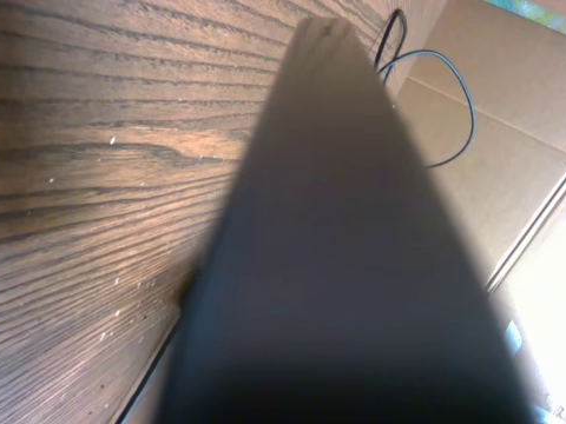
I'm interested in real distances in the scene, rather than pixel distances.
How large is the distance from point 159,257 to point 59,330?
51 mm

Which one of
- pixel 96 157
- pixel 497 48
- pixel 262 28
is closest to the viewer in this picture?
pixel 96 157

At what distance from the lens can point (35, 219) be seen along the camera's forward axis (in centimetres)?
9.6

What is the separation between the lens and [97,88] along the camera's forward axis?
0.092 m

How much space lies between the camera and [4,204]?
8.5 cm

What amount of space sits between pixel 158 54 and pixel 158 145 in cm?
3.1

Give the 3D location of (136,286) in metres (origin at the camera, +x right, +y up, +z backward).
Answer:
(-0.063, -0.032, -0.166)

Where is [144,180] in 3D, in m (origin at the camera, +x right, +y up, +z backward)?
(-0.047, 0.011, -0.130)

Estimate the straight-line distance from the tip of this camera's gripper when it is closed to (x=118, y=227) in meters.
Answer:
0.073

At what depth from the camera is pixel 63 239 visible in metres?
0.109

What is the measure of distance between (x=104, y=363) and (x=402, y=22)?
43.1 centimetres

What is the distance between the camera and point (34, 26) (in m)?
0.072

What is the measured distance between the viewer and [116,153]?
11.1 centimetres

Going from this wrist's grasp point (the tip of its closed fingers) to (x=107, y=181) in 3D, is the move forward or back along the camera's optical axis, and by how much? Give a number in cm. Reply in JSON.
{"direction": "forward", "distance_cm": 1.8}

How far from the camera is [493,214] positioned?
0.920 metres

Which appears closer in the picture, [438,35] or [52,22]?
[52,22]

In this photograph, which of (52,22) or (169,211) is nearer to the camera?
(52,22)

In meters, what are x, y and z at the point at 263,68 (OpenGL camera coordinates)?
(-0.008, 0.063, -0.168)

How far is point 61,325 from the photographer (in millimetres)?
129

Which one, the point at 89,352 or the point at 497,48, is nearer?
the point at 89,352

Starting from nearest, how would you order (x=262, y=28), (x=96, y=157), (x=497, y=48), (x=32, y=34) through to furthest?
(x=32, y=34) < (x=96, y=157) < (x=262, y=28) < (x=497, y=48)

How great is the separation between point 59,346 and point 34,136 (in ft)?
0.283

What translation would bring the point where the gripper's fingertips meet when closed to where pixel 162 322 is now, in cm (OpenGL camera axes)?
(-6.9, -2.9, -12.3)

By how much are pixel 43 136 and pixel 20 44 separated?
21 mm

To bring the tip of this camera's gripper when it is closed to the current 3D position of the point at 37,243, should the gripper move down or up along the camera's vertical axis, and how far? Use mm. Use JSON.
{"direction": "up", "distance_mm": 26}

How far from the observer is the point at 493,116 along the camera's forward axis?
0.885m

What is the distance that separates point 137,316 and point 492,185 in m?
0.934
